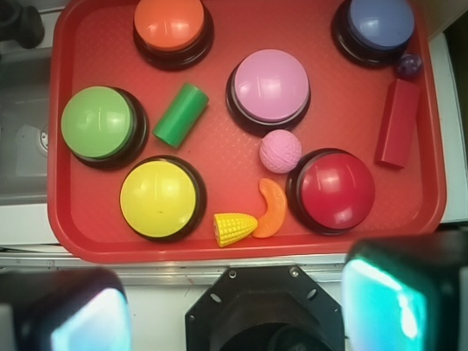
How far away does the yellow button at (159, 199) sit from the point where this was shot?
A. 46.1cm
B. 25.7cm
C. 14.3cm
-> B.
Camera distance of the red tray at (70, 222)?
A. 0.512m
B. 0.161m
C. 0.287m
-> C.
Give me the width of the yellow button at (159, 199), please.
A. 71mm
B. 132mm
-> A.
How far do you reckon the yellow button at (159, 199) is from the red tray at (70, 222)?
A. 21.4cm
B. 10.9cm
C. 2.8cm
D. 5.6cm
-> B.
